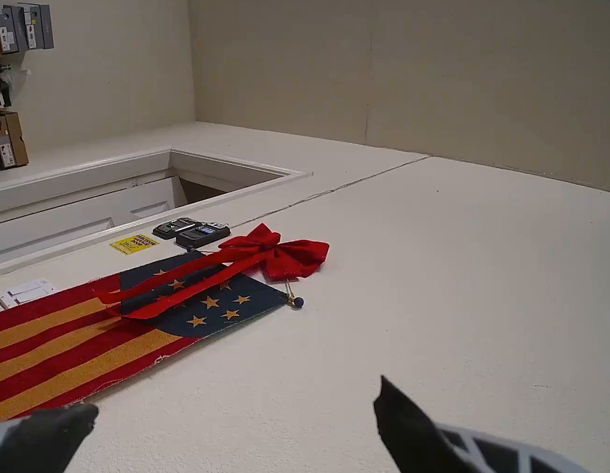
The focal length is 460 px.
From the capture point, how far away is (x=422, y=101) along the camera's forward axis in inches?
81.01

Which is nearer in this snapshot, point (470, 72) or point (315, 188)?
point (315, 188)

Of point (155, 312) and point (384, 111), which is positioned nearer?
point (155, 312)

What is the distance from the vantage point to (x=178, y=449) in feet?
1.76

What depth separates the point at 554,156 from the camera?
1768mm

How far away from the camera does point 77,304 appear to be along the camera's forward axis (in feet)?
2.75

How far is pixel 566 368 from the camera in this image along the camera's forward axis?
0.72 m

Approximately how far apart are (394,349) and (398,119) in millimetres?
1587

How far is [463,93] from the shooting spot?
192.6 cm

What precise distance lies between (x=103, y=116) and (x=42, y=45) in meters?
0.58

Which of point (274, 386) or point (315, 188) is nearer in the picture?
point (274, 386)

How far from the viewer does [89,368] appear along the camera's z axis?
26.20 inches

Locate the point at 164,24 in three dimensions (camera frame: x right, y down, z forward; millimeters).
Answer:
(-833, -1314, 2740)

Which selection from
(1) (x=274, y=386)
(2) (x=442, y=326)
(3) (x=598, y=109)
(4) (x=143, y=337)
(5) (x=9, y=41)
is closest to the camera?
(1) (x=274, y=386)

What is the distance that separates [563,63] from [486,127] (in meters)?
0.37

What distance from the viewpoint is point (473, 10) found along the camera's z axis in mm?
1798

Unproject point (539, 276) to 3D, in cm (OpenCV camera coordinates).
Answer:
(51.8, 8.0, 102.3)

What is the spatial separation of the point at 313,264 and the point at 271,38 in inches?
72.63

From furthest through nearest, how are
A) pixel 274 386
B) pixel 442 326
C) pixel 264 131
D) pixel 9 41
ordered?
pixel 264 131, pixel 9 41, pixel 442 326, pixel 274 386

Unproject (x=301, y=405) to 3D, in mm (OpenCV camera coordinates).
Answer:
(0, 235, 627)

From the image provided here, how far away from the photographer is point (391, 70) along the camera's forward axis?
2103mm

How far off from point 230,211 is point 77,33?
65.64 inches

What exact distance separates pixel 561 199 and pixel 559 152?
0.26 meters
